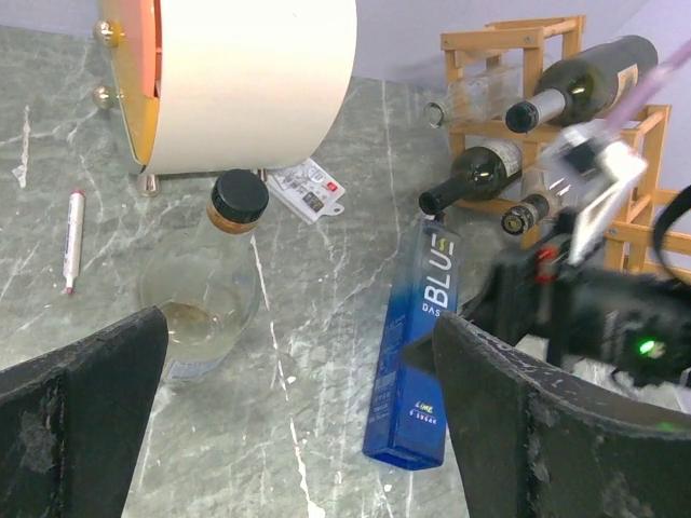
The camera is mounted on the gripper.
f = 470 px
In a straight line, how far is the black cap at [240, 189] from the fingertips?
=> The distance from the fingertips to the black cap at [240, 189] is 10.6cm.
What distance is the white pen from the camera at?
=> The z-distance from the camera to the white pen is 45.4cm.
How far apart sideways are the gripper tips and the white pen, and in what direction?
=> The side offset from the fingertips to the white pen works out to 23.4cm left.
